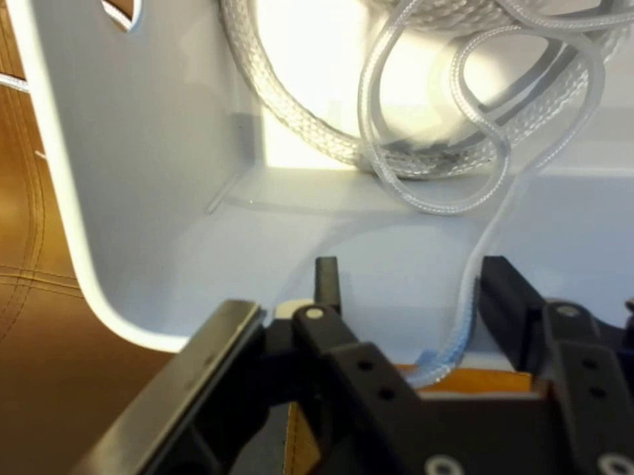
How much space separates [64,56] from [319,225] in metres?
0.122

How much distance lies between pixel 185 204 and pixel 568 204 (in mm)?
188

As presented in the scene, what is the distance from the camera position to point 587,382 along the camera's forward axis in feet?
0.282

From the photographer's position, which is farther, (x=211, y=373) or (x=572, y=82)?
(x=572, y=82)

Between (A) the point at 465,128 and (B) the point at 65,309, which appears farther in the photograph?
(B) the point at 65,309

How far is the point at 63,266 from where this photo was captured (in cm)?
36.8

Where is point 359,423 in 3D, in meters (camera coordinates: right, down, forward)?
(0.007, 0.032, 0.084)

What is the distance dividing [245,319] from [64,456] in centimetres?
21.4

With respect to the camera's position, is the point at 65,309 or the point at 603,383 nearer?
the point at 603,383

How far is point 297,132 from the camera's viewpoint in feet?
0.913

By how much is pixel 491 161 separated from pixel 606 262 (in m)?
0.099

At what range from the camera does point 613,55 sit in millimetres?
247

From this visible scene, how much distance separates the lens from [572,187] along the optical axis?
261mm

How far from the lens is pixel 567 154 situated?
0.904 ft

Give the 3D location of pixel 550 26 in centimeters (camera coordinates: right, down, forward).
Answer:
(11.6, -10.5, 23.7)

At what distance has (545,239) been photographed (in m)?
0.212

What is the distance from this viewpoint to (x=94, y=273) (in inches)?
5.92
